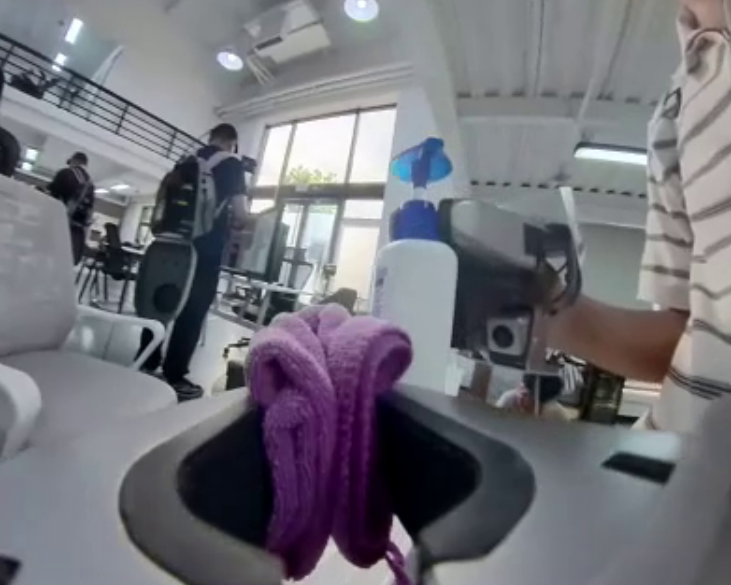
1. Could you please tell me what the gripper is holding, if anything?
A folded purple cloth
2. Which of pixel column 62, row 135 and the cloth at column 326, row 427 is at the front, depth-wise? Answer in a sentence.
The cloth at column 326, row 427 is closest.
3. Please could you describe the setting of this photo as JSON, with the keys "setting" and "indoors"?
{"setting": "open office or workspace with high ceilings", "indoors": true}
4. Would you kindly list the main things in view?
Purple cloth, white pump bottle, chairs, people, backpack, monitor, windows, ceiling lights
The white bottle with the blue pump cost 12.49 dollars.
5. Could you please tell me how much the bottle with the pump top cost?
The bottle cost 12.49 dollars.
